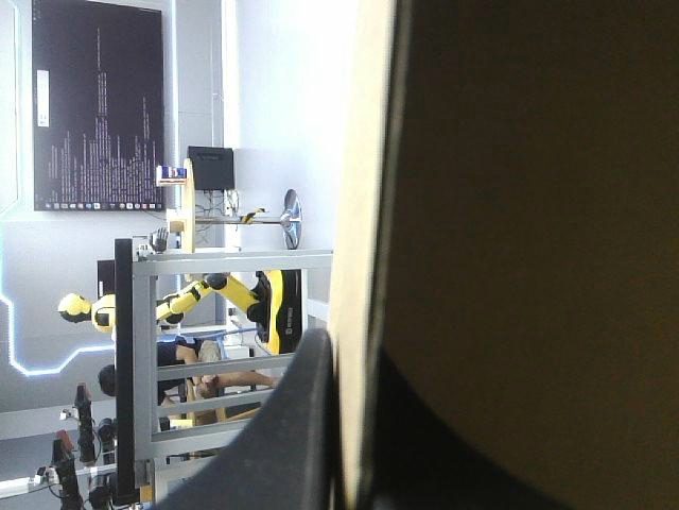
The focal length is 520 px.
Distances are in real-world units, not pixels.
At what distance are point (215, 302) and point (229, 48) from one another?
2447 millimetres

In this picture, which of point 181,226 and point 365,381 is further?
point 181,226

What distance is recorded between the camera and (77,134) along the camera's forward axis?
4.768 metres

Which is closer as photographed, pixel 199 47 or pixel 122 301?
pixel 122 301

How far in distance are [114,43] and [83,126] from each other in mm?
814

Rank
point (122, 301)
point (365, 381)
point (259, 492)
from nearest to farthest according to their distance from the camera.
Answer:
point (259, 492), point (365, 381), point (122, 301)

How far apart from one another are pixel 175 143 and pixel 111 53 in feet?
3.129

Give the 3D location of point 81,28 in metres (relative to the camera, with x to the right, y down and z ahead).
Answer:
(-2.253, -1.779, 4.700)

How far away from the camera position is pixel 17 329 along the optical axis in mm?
4732

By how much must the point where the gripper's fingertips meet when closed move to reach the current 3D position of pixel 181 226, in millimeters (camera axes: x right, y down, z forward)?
(-1265, -48, 4210)

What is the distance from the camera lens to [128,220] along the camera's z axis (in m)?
4.979

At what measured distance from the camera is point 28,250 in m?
4.723

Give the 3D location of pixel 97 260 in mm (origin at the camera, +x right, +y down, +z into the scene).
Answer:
(-2216, 298, 4916)

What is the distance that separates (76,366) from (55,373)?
181 mm

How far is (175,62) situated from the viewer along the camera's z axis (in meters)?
5.012

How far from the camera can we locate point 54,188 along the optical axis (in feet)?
15.564

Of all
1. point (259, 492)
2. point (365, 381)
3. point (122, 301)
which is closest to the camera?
point (259, 492)

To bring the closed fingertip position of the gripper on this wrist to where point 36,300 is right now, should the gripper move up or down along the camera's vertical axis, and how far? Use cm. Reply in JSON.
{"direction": "down", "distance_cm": 61.0}

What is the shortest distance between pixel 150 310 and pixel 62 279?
11.291ft

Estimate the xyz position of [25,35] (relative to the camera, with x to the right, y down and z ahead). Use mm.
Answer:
(-2699, -1687, 4627)

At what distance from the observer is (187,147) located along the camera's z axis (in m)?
5.087

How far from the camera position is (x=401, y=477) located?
0.064m

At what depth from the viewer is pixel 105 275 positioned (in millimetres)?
4927

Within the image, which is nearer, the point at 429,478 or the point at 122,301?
the point at 429,478

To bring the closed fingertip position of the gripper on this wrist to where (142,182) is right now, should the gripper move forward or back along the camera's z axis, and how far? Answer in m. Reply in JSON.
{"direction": "forward", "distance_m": 4.864}

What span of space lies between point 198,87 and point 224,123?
16.06 inches

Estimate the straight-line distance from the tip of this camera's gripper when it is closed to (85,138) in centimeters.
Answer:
525.9
